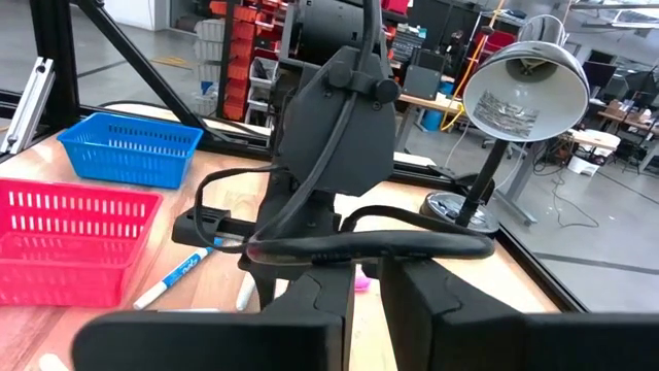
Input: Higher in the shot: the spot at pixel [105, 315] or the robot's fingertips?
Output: The robot's fingertips are higher in the shot.
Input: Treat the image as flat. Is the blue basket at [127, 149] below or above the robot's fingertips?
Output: In the image, the blue basket at [127, 149] is above the robot's fingertips.
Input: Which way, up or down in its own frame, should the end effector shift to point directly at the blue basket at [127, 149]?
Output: It's down.
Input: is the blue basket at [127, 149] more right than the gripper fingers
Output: no
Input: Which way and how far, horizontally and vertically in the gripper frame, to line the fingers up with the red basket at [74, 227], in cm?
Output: You'd move 27.0 centimetres left and 9.9 centimetres down.
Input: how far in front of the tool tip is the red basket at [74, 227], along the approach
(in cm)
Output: 19.9 centimetres from the fingertips.
